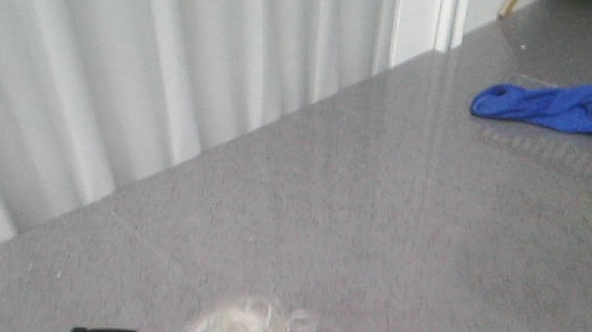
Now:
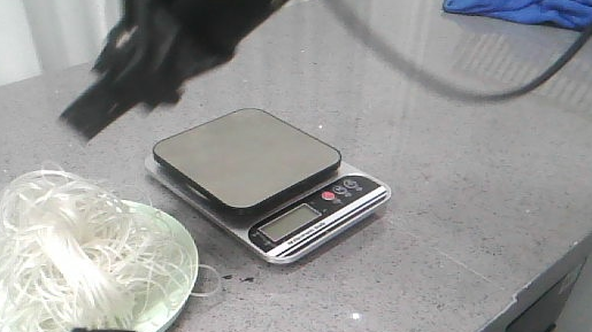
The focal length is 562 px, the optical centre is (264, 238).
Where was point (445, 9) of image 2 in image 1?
[473, 113]
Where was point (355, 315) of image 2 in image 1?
out of view
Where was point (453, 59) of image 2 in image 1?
[492, 195]
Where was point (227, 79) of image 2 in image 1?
[229, 237]
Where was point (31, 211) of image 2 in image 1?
out of view
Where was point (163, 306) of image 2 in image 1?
out of view
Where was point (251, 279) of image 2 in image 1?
out of view
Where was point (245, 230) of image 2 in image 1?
out of view
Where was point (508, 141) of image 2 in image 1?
out of view
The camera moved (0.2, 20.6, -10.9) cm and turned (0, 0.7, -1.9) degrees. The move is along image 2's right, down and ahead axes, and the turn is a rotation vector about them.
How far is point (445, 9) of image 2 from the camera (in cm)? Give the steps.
In image 1: (473, 113)
Lens distortion: small
Corrected for the turn = (473, 113) rotated by (0, -0.7, 1.9) degrees = (469, 120)
Shift in y = 120 - 9 = 111 px
Pixels from centre = 120 - 238 = -118 px
Depth = (focal length × move down - pixels from centre × move ahead) / shift = (562 × 20.6 - (-118) × (-10.9)) / 111 = (11577.2 - 1286.2) / 111 = 10291 / 111 = 92.7 cm
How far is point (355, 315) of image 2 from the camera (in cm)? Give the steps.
In image 1: out of view, so can't triangulate
Depth by eye ≈ 41.2 cm
